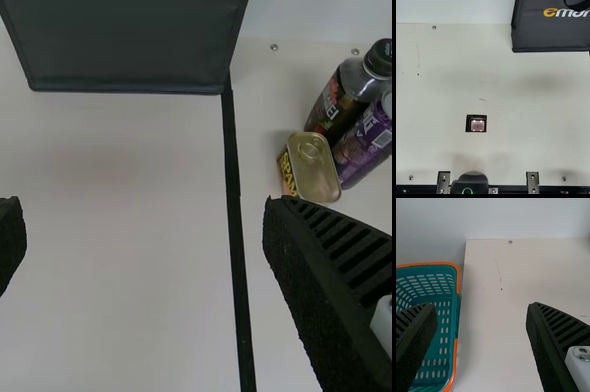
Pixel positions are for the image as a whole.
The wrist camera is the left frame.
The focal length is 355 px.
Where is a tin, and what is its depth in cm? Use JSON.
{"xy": [311, 168], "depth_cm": 44.1}
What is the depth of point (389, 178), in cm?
49.5
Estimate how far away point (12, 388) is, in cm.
36.6
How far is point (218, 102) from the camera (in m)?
0.534
